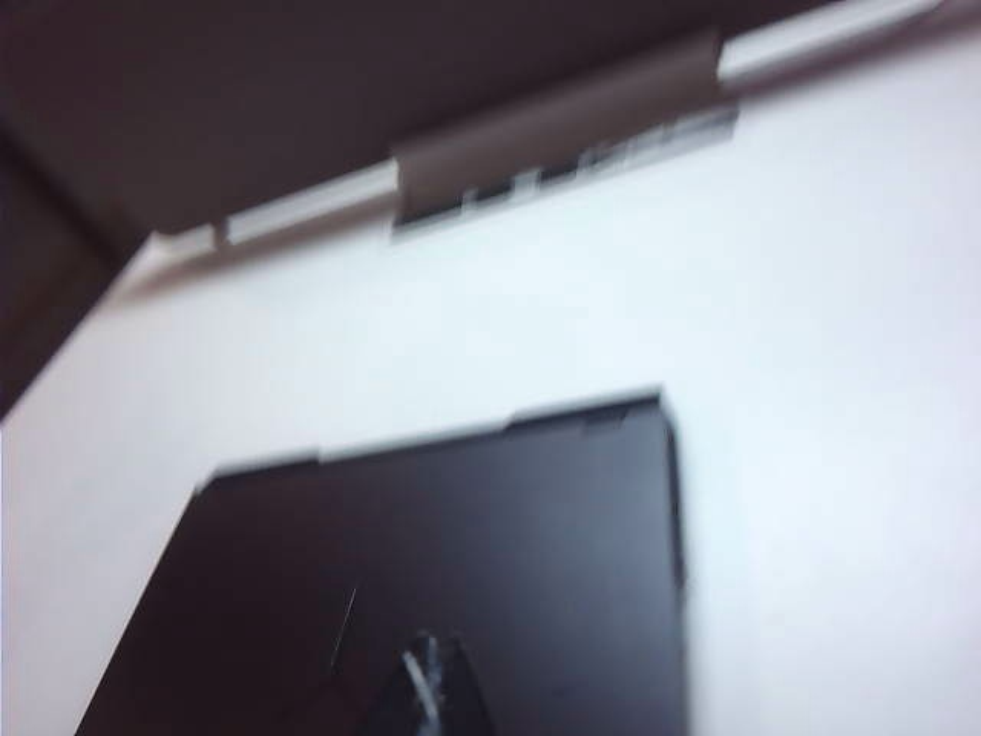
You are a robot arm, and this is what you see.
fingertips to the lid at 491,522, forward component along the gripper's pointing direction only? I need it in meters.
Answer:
Looks like 0.228 m.
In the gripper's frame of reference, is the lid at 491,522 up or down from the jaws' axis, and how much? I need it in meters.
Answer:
It's 0.200 m down.
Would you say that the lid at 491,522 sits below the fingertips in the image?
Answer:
No.
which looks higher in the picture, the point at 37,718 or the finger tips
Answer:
In the picture, the finger tips appear higher than the point at 37,718.
